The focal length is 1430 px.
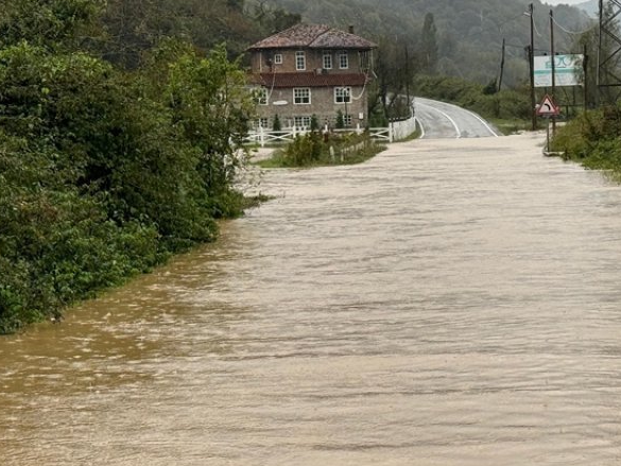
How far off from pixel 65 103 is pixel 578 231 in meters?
7.79

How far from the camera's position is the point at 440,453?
8.23m

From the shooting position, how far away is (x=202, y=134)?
26.1m

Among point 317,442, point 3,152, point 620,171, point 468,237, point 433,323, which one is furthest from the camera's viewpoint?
point 620,171

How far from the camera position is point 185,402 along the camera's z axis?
10.0 meters

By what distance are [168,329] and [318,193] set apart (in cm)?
2110

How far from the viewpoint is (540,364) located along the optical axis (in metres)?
10.8

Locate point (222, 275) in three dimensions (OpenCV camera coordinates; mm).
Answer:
(-1075, 522, 17650)

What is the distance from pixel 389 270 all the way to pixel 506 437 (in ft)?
29.5

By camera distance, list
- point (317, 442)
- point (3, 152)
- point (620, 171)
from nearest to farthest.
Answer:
point (317, 442) → point (3, 152) → point (620, 171)

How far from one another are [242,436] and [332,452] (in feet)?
2.51

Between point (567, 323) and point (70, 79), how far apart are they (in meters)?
10.1

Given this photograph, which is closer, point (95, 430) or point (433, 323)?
point (95, 430)

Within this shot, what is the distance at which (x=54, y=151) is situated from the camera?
19.4 meters

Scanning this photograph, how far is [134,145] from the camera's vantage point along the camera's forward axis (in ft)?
67.6

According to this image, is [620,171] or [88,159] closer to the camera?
[88,159]

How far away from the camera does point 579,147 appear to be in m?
50.0

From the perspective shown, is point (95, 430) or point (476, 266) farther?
point (476, 266)

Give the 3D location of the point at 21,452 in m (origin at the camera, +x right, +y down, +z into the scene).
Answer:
(-1.74, 1.33, 8.78)

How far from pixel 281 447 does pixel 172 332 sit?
484cm

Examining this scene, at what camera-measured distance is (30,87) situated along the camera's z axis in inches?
793

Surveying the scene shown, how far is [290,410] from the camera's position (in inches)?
378

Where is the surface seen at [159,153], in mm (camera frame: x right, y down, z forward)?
(-2151, -1141, 20710)
